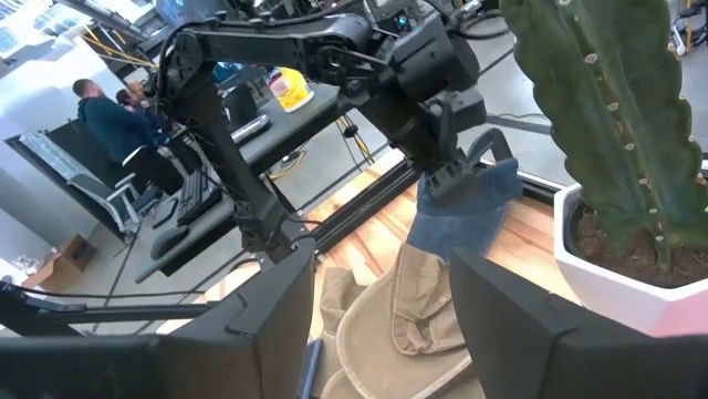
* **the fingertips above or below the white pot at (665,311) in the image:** Above
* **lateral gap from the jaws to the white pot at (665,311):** Right 0.19 meters
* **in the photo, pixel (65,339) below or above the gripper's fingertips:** Below
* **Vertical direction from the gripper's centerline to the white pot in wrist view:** Down
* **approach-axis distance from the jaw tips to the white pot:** 0.10 meters
